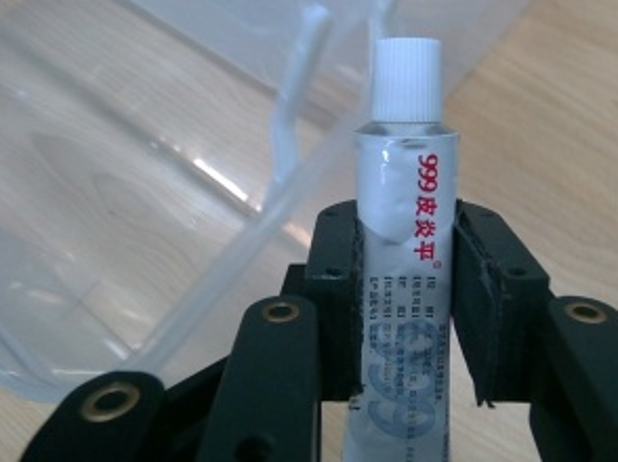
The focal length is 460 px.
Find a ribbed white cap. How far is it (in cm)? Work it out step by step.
Position in the image: (406, 78)
Opposite edges: (407, 38), (407, 120)
Size in pixels = 120 - 38 = 82 px
Real size ~ 1.6 cm
Distance = focal length * real size / size in pixels = 460 * 1.6 / 82 = 9.0 cm
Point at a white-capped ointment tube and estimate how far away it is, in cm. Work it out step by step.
Position in the image: (406, 162)
Opposite edges: (364, 249), (450, 251)
Size in pixels = sqrt((450 - 364)**2 + (251 - 249)**2) = 86 px
Real size ~ 1.7 cm
Distance = focal length * real size / size in pixels = 460 * 1.7 / 86 = 9.1 cm
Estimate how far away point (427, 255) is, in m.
0.09
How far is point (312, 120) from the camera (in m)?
0.29
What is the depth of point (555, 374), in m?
0.07
